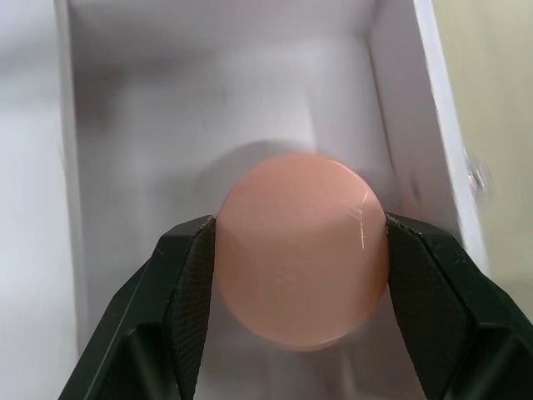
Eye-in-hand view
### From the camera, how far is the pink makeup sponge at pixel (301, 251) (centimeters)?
about 9 cm

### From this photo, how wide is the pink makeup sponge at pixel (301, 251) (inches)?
about 2 in

